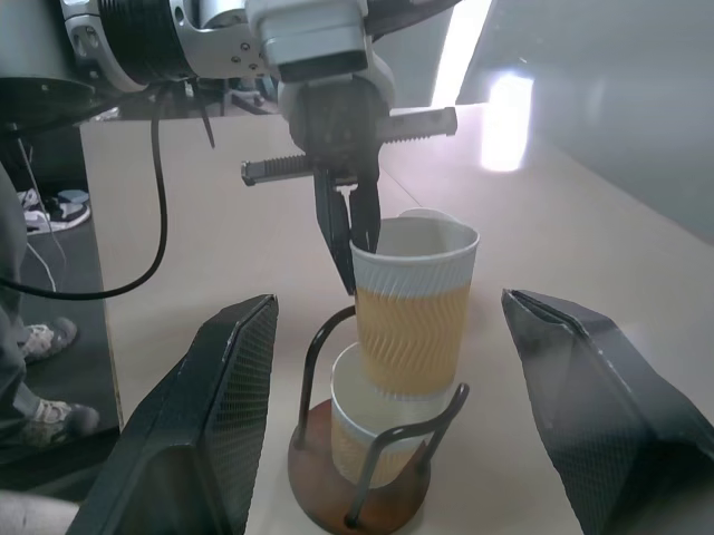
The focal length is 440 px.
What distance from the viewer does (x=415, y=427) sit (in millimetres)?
216

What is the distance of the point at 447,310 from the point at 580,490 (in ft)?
0.461

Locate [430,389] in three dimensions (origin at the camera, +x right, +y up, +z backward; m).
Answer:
(0.043, -0.066, -0.235)

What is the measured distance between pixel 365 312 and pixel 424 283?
0.037 meters

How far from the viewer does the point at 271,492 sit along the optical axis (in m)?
0.295

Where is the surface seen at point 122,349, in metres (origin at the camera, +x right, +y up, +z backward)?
(-0.184, -0.067, -0.353)

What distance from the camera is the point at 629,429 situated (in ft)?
0.201

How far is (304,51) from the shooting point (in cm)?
16.9

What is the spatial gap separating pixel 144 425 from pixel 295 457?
10.43 inches

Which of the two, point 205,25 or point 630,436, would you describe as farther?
point 205,25

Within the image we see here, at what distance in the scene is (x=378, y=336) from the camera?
220 millimetres

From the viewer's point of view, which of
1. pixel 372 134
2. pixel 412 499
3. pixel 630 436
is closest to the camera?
pixel 630 436

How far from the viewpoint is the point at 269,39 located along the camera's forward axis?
168 mm

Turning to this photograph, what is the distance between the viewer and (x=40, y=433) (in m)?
0.943

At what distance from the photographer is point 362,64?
177 millimetres

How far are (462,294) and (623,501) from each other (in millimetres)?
152

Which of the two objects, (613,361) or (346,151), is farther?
(346,151)

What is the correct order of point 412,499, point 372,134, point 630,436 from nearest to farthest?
1. point 630,436
2. point 372,134
3. point 412,499

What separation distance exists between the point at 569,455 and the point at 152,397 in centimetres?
6.9

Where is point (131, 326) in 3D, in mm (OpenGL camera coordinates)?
(-186, -50, -372)

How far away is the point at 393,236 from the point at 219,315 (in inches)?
6.40

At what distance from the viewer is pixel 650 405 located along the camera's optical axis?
6.1 cm

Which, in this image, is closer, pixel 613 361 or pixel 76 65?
pixel 613 361
